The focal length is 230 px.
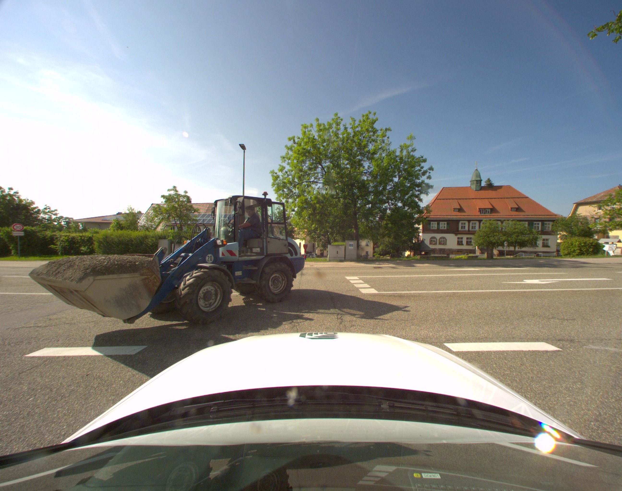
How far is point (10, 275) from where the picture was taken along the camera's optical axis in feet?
36.6

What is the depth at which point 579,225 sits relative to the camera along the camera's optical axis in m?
42.5

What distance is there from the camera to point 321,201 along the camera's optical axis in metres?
18.3

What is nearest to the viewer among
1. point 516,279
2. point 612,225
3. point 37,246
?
point 516,279

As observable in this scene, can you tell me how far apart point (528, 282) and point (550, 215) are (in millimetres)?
60576

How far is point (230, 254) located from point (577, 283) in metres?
11.8

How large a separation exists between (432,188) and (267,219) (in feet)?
55.5

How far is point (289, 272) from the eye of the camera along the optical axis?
6.20 meters

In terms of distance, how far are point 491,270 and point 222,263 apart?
42.0ft

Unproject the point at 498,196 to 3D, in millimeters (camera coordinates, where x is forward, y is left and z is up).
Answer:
(56366, -44238, 11313)

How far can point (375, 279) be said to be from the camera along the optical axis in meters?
9.26

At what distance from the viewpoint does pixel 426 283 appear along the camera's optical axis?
845cm

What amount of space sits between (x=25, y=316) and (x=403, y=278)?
35.3 ft

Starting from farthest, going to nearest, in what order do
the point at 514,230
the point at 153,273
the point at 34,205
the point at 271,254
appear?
the point at 514,230 > the point at 34,205 > the point at 271,254 > the point at 153,273

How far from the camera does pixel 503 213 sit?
53082 millimetres

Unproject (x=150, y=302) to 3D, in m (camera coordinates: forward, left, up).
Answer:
(3.56, 2.52, -0.89)

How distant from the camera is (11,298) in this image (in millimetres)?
6603

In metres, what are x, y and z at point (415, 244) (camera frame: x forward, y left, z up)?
(47.32, -20.33, -0.01)

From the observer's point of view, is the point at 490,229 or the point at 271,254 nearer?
the point at 271,254

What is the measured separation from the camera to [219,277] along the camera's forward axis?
15.3 feet

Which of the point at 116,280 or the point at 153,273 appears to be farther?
the point at 153,273

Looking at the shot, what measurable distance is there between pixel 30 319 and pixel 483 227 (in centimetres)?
5988

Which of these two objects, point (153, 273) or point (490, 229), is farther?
point (490, 229)
